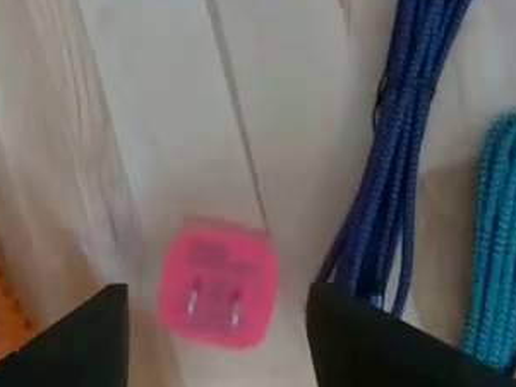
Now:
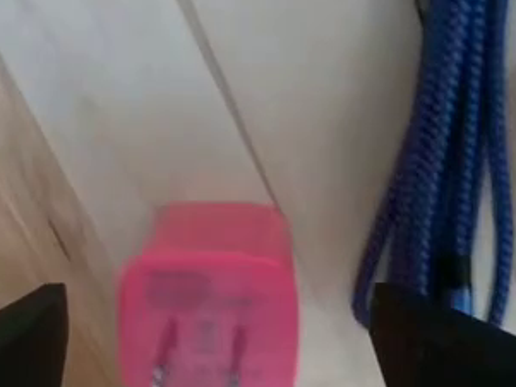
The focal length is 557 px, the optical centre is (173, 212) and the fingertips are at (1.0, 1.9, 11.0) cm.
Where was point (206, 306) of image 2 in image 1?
[221, 271]
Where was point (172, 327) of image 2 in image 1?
[197, 282]
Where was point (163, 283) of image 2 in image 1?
[197, 250]
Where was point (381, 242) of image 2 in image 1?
[332, 261]
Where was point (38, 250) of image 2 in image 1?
[94, 231]
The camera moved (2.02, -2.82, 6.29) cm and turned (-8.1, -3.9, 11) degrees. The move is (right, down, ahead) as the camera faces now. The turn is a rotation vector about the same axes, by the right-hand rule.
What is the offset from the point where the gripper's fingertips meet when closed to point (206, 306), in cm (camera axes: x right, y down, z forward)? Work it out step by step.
Same point in image 1: (221, 271)
Lens distortion: small
Corrected for the turn = (221, 271) rotated by (8.1, 3.9, -11) degrees = (262, 179)
Shift in y = 179 - 306 = -127 px
Pixels from centre = 179 - 212 = -33 px
Depth = (focal length * move down - pixels from centre * move ahead) / shift = (557 * (-2.82) - (-33) * 6.29) / (-127) = (-1570.74 - (-207.57)) / (-127) = -1363.17 / (-127) = 10.7 cm
Right of the camera = (x - centre x) * depth / focal length = (206 - 173) * 10.7 / 557 = 0.6 cm
Down from the camera = (y - centre y) * depth / focal length = (306 - 212) * 10.7 / 557 = 1.8 cm
From the fingertips = (right, down, depth) - fingertips = (0.6, 1.8, 10.7) - (1.0, 1.9, 11.0) = (-0.4, -0.1, -0.3) cm
Between the fingers? yes
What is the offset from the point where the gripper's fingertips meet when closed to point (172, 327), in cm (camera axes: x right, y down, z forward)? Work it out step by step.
Same point in image 1: (197, 282)
Lens distortion: small
Corrected for the turn = (197, 282) rotated by (8.1, 3.9, -11) degrees = (240, 194)
Shift in y = 194 - 327 = -133 px
Pixels from centre = 194 - 212 = -18 px
Depth = (focal length * move down - pixels from centre * move ahead) / shift = (557 * (-2.82) - (-18) * 6.29) / (-133) = (-1570.74 - (-113.22)) / (-133) = -1457.52 / (-133) = 11.0 cm
Right of the camera = (x - centre x) * depth / focal length = (172 - 173) * 11.0 / 557 = 0.0 cm
Down from the camera = (y - centre y) * depth / focal length = (327 - 212) * 11.0 / 557 = 2.3 cm
From the fingertips = (right, down, depth) - fingertips = (0.0, 2.3, 11.0) - (1.0, 1.9, 11.0) = (-1.0, 0.4, 0.0) cm
Between the fingers? yes
